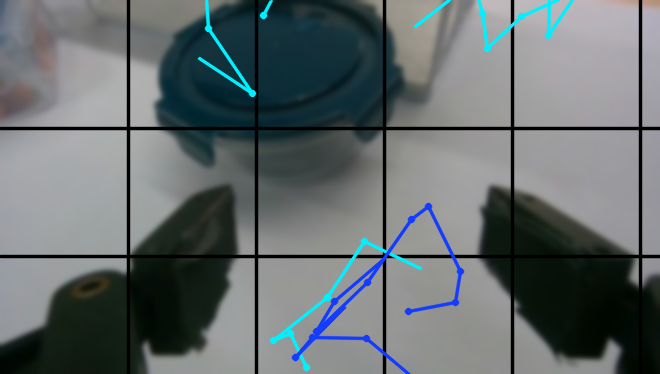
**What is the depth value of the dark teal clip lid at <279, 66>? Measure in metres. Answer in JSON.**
{"value_m": 0.200}

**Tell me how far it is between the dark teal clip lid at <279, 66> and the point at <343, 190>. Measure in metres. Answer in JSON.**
{"value_m": 0.088}

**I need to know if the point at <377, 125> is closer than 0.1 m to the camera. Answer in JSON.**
{"value": false}

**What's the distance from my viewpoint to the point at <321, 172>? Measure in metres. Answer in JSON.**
{"value_m": 0.227}

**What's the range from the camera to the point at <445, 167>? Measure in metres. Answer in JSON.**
{"value_m": 0.234}

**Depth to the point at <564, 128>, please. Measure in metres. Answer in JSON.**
{"value_m": 0.246}

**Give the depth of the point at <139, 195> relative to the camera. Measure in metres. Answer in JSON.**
{"value_m": 0.240}

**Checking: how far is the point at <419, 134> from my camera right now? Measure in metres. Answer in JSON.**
{"value_m": 0.253}

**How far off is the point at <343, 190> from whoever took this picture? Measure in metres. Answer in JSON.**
{"value_m": 0.229}

